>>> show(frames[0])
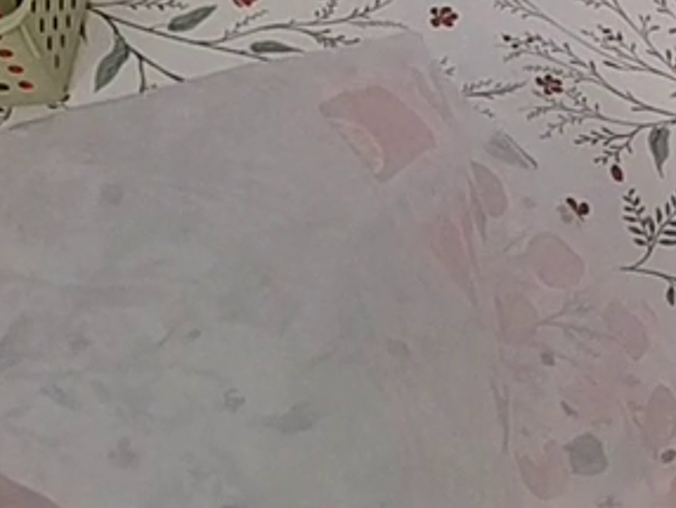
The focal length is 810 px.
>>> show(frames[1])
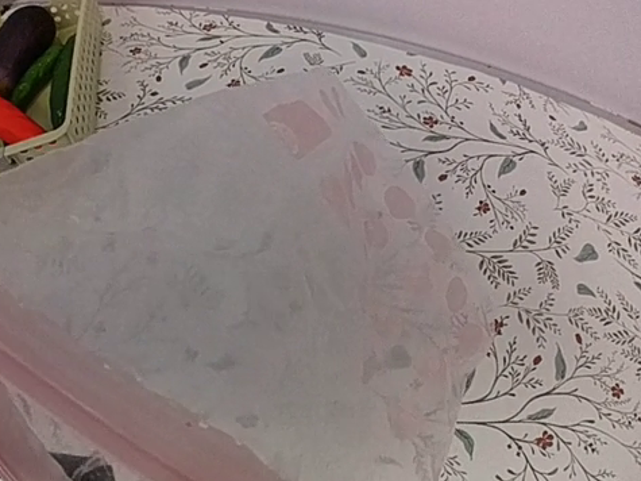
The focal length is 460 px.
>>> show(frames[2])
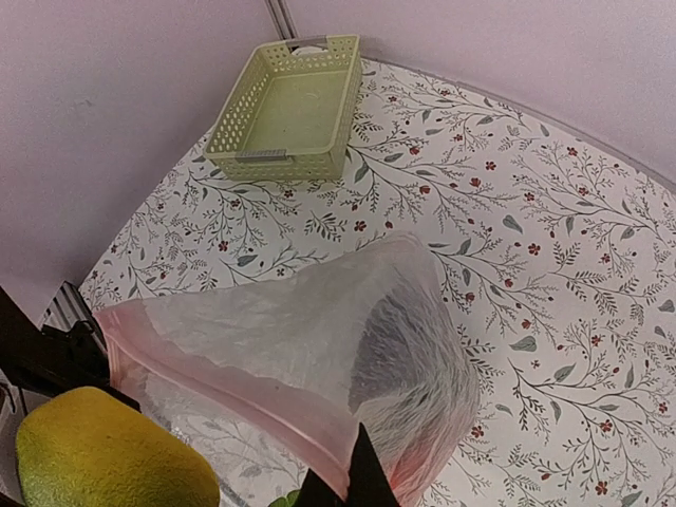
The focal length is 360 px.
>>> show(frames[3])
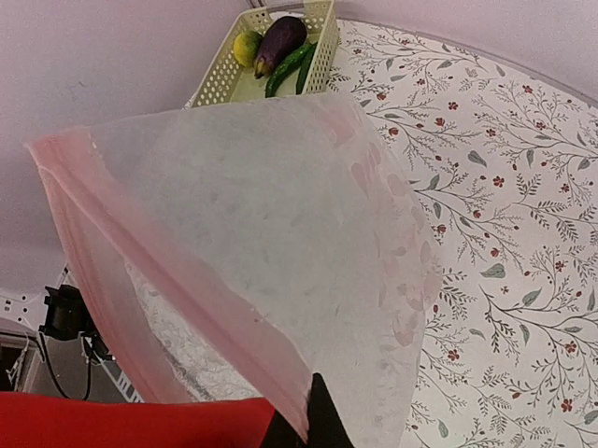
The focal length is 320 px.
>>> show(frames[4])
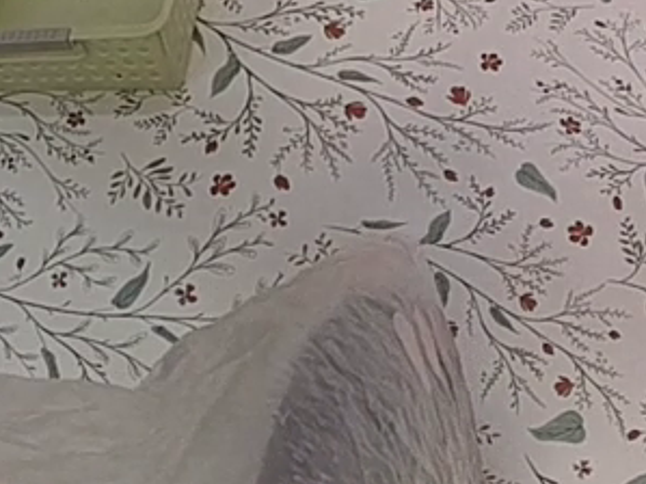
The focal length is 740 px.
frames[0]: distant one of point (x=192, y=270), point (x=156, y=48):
Point (x=156, y=48).
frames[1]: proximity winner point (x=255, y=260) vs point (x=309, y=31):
Point (x=255, y=260).
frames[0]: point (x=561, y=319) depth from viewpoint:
0.372 m.
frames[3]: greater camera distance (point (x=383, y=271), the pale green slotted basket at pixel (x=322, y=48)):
The pale green slotted basket at pixel (x=322, y=48).
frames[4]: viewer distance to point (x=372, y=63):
0.520 m.
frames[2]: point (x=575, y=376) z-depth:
0.342 m.
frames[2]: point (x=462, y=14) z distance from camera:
0.461 m.
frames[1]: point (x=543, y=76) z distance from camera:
0.504 m.
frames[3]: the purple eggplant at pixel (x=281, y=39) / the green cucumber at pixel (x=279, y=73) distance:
0.069 m.
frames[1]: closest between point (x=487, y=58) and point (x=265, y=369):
Point (x=265, y=369).
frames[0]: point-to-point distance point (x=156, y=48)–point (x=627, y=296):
0.292 m.
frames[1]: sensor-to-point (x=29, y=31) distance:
0.428 m.
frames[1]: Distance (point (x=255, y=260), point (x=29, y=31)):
0.398 m.
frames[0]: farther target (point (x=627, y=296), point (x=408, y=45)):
Point (x=408, y=45).
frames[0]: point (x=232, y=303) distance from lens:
0.369 m.
